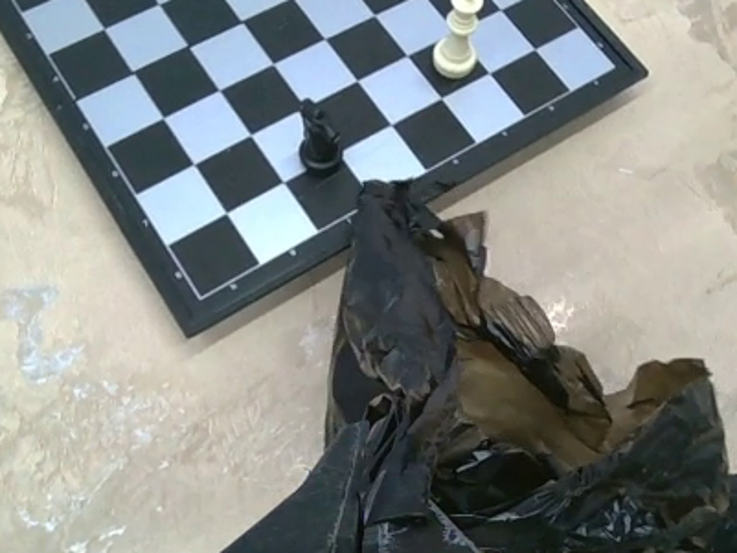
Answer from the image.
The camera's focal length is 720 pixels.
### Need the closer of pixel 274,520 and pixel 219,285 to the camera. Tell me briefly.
Should be pixel 274,520.

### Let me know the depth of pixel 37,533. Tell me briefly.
Maybe 13.5 in.

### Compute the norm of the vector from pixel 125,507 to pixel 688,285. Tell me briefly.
It's about 12.9 in.

